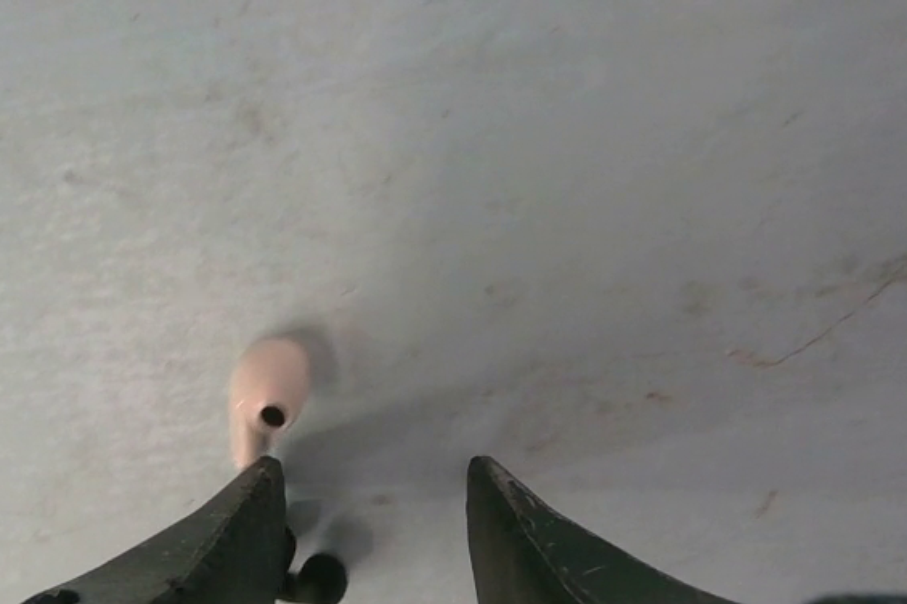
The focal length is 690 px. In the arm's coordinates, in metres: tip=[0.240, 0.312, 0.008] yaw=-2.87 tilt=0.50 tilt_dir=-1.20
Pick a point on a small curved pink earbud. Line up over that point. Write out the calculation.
Small curved pink earbud: at (272, 376)
Going straight down, the gripper lands at: (372, 464)
Error right in the image ≈ -0.020 m
Error up in the image ≈ 0.023 m
Image right, in the arm's axes = (cos(yaw), sin(yaw)) = (cos(-2.87), sin(-2.87)) = (-0.963, -0.268)
Image up, in the arm's axes = (-sin(yaw), cos(yaw)) = (0.268, -0.963)
Move = error right × image right + error up × image up = -0.020 × (-0.963, -0.268) + 0.023 × (0.268, -0.963) = (0.025, -0.017) m
New position = tip + move = (0.240, 0.312) + (0.025, -0.017) = (0.265, 0.295) m
Length of the move = √(0.025² + (-0.017)²) = 0.030 m
Lined up already (within 0.02 m)? 0.030 ≥ 0.02, so no
